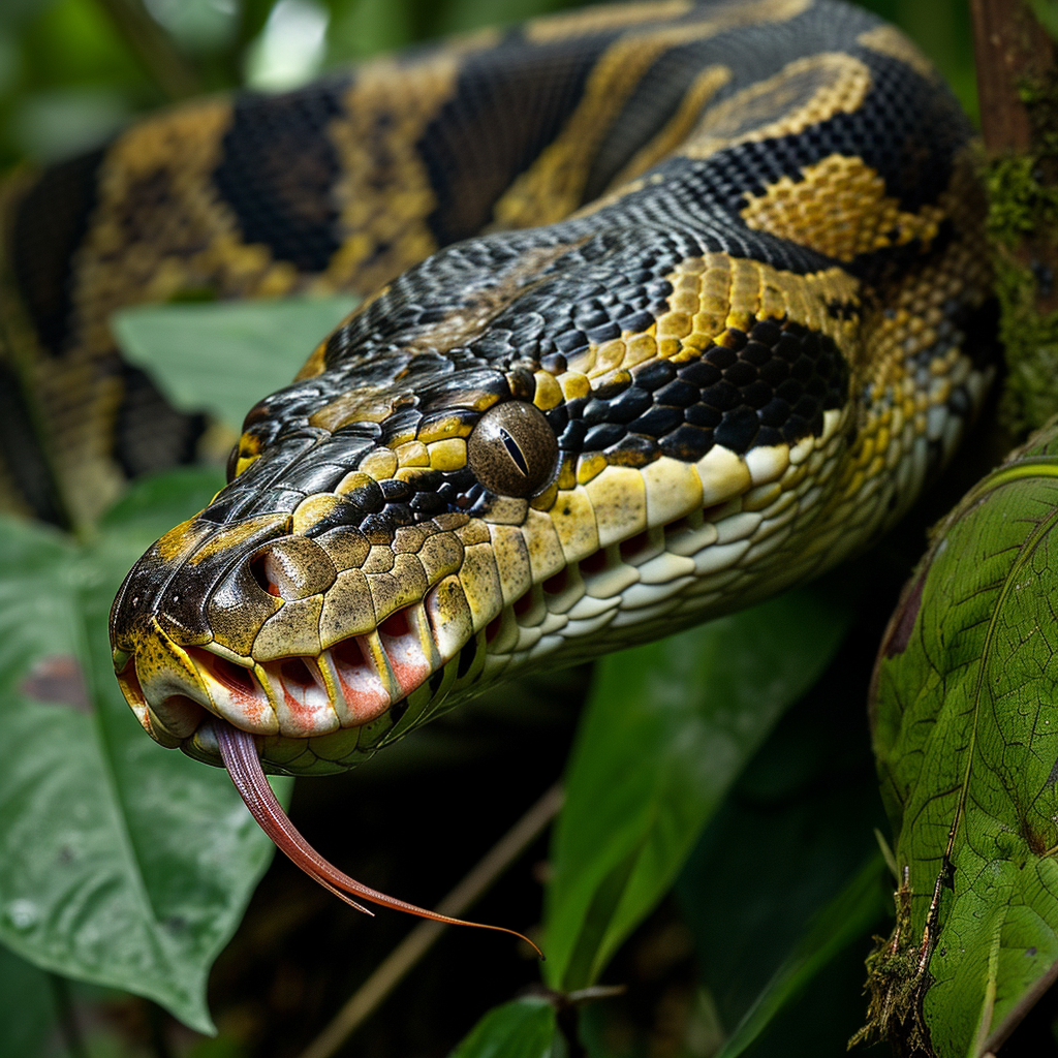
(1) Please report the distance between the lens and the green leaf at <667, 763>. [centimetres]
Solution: 22.7
